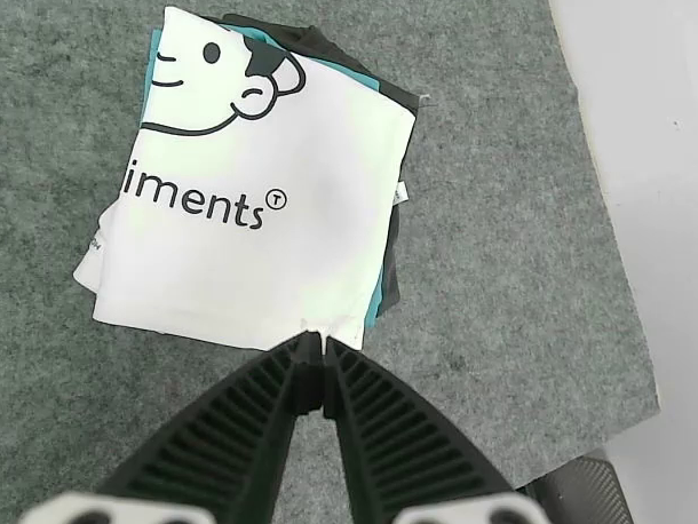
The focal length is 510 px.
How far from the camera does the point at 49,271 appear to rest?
0.919 feet

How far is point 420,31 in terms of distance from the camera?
1.320ft

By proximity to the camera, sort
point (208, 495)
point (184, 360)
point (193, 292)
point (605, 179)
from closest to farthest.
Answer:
1. point (208, 495)
2. point (193, 292)
3. point (184, 360)
4. point (605, 179)

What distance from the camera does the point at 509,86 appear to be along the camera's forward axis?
1.416 ft

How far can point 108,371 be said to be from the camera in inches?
11.20

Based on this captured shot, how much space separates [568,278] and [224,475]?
0.401 metres

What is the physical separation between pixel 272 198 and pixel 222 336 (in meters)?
0.080

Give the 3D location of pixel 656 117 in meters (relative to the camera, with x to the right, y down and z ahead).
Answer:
(0.244, -0.115, 0.408)

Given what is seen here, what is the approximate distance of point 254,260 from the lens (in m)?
0.283

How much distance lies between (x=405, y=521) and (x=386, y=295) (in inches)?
9.99

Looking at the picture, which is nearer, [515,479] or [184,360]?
[184,360]

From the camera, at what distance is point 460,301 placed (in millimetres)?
384

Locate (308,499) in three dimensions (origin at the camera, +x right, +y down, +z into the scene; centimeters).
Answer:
(-2.5, 14.5, 31.6)

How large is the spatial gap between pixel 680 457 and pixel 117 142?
20.77 inches

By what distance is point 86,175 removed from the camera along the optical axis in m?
0.294

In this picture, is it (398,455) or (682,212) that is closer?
(398,455)

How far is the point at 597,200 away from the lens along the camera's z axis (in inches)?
17.92

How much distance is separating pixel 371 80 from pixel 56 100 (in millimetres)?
182

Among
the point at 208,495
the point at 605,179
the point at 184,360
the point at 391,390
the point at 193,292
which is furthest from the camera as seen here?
the point at 605,179

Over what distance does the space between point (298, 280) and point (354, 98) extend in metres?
0.110

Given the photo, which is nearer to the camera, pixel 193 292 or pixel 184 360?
pixel 193 292

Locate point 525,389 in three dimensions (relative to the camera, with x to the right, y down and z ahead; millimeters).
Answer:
(136, 98, 395)

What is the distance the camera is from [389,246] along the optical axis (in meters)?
0.327
